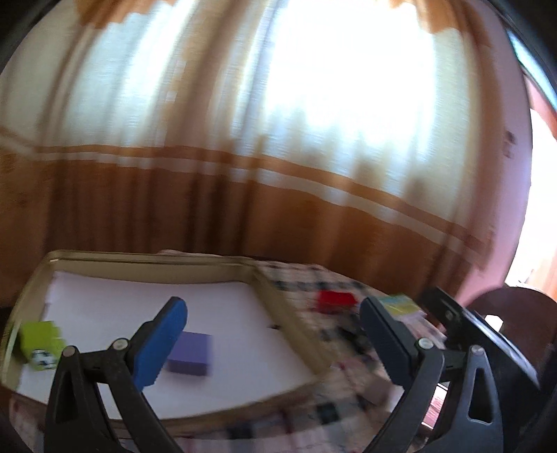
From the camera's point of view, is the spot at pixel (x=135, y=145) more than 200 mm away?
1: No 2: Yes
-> 2
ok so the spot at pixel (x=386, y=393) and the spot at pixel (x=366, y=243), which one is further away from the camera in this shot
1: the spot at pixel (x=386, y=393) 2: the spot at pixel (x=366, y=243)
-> 2
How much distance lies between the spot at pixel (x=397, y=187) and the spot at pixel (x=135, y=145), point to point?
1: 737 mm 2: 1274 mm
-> 1
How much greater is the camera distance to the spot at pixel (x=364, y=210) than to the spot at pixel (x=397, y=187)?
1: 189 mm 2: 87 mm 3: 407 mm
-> 2
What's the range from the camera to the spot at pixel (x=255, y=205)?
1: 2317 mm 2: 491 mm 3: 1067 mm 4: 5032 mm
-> 2
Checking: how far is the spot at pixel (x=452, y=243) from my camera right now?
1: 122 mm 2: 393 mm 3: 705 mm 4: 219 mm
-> 2
